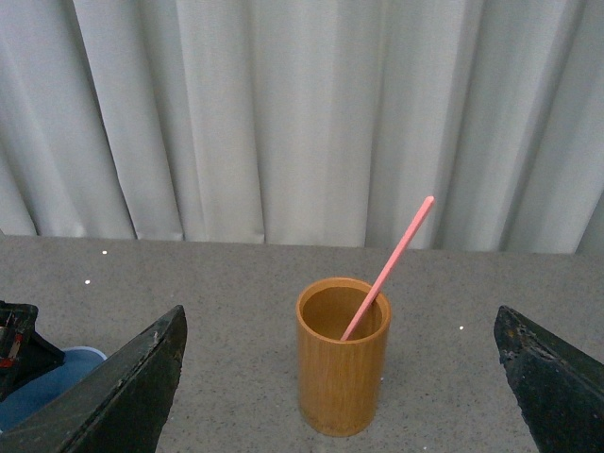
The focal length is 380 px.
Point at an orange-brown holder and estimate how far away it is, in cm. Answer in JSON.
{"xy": [342, 369], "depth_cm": 30.3}
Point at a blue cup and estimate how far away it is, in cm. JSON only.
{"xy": [41, 387], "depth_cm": 31.7}
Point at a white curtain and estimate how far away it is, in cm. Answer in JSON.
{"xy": [302, 113], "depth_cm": 53.2}
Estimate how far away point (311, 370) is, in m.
0.321
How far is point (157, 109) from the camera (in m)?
0.545
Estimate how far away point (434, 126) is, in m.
0.533
